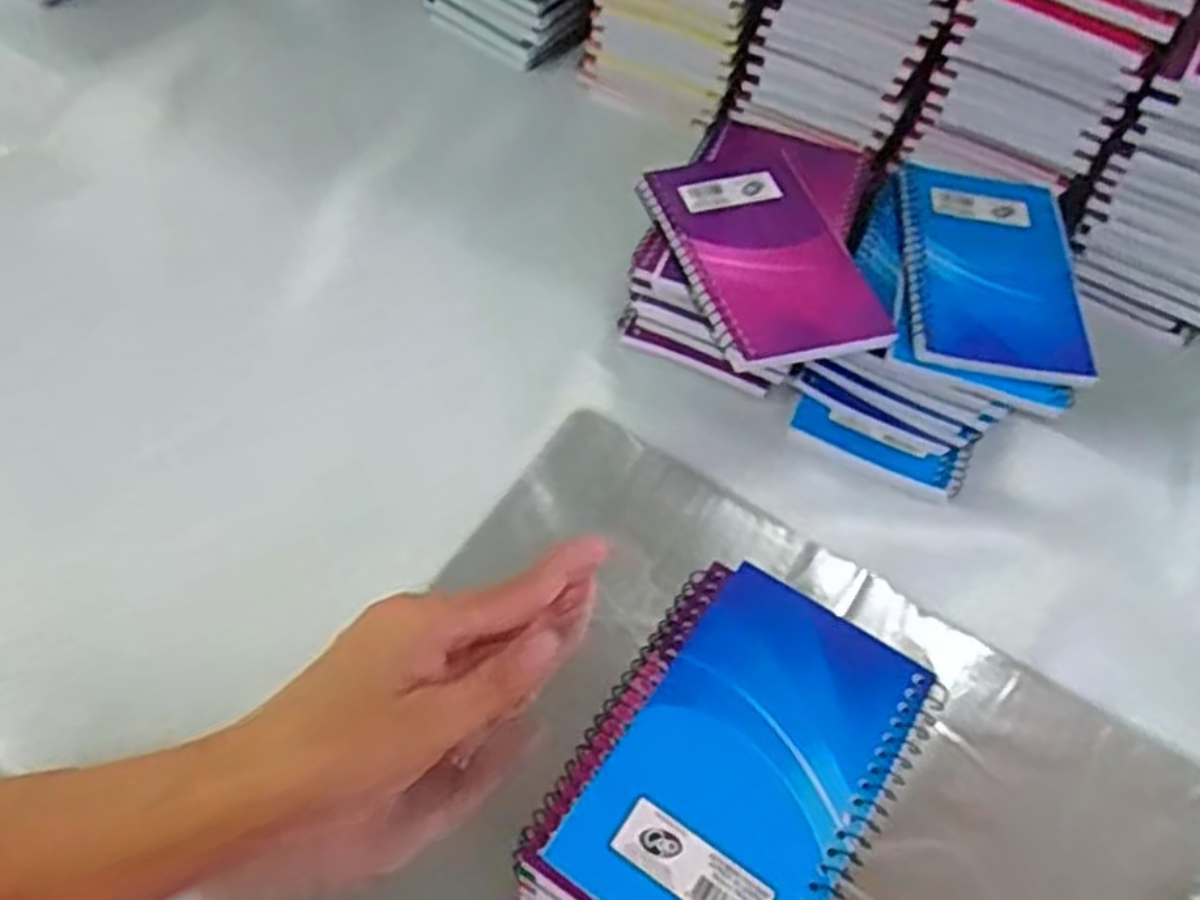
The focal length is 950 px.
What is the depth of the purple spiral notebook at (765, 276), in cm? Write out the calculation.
Opposite edges: (644, 175), (890, 342)
Real size ~ 14.4 cm
Size in the image = sqrt((890 - 644)**2 + (342 - 175)**2) = 297 px
Distance = focal length * real size / size in the image = 950 * 14.4 / 297 = 46.1 cm
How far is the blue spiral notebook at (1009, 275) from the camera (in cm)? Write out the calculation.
Opposite edges: (999, 180), (999, 376)
Real size ~ 9.6 cm
Size in the image = 376 - 180 = 196 px
Distance = focal length * real size / size in the image = 950 * 9.6 / 196 = 46.5 cm
